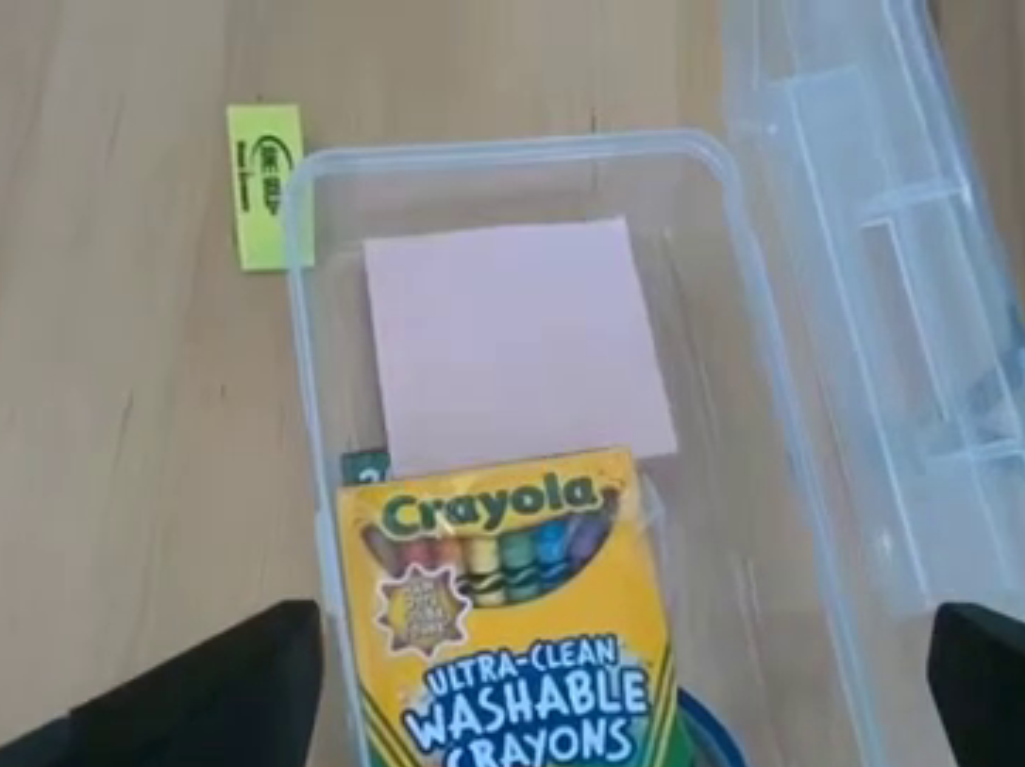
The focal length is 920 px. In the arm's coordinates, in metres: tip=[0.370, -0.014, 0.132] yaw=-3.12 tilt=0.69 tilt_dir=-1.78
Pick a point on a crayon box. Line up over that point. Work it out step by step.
Crayon box: at (499, 683)
Going straight down, the gripper lands at: (494, 725)
Gap right in the picture ≈ 0.001 m
Gap up in the picture ≈ 0.009 m
Picture right, in the arm's axes = (cos(yaw), sin(yaw)) = (cos(-3.12), sin(-3.12)) = (-1.000, -0.022)
Picture up, in the arm's axes = (-sin(yaw), cos(yaw)) = (0.022, -1.000)
Move = gap right × picture right + gap up × picture up = 0.001 × (-1.000, -0.022) + 0.009 × (0.022, -1.000) = (-0.001, -0.009) m
New position = tip + move = (0.370, -0.014) + (-0.001, -0.009) = (0.369, -0.023) m
Length of the move = √((-0.001)² + (-0.009)²) = 0.009 m
Lined up already (within 0.02 m)? 0.009 < 0.02, so yes
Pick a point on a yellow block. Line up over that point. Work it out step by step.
Yellow block: at (264, 145)
Going straight down, the gripper lands at: (494, 725)
Gap right in the picture ≈ -0.065 m
Gap up in the picture ≈ 0.167 m
Picture right, in the arm's axes = (cos(yaw), sin(yaw)) = (cos(-3.12), sin(-3.12)) = (-1.000, -0.022)
Picture up, in the arm's axes = (-sin(yaw), cos(yaw)) = (0.022, -1.000)
Move = gap right × picture right + gap up × picture up = -0.065 × (-1.000, -0.022) + 0.167 × (0.022, -1.000) = (0.069, -0.166) m
New position = tip + move = (0.370, -0.014) + (0.069, -0.166) = (0.439, -0.180) m
Length of the move = √(0.069² + (-0.166)²) = 0.180 m
Lined up already (within 0.02 m)? 0.180 ≥ 0.02, so no
